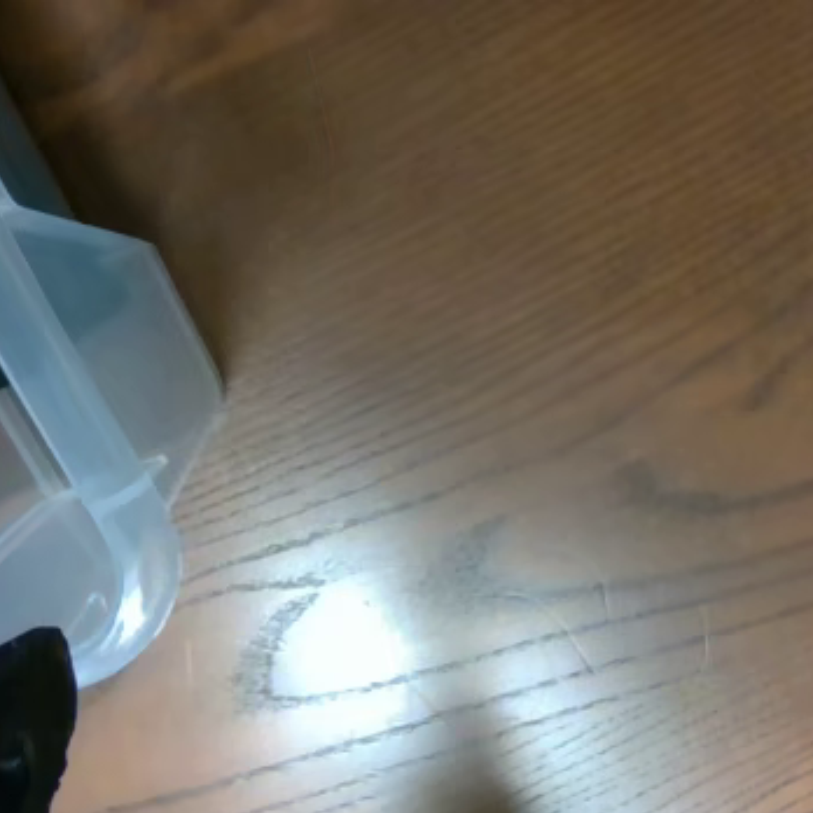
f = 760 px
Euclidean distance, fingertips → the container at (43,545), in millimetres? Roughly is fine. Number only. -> 239
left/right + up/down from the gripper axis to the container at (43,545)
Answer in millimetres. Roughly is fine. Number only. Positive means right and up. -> [-152, -89]
